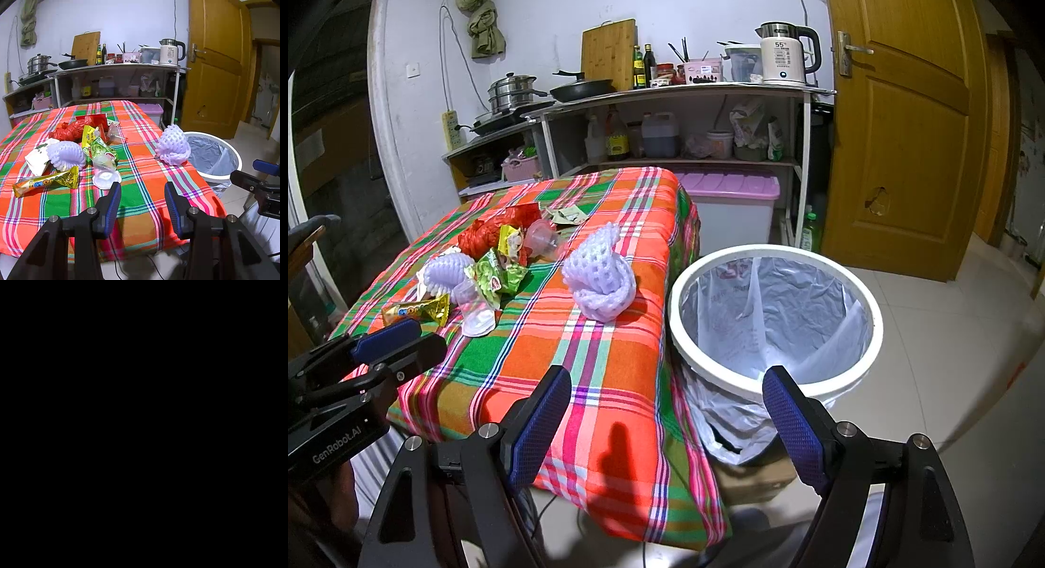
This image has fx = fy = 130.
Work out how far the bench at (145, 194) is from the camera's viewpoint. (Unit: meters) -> 0.182 m
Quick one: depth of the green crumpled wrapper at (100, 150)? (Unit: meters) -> 0.227 m
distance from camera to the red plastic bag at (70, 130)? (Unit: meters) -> 0.275 m
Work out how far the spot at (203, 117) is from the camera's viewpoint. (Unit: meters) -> 1.260 m
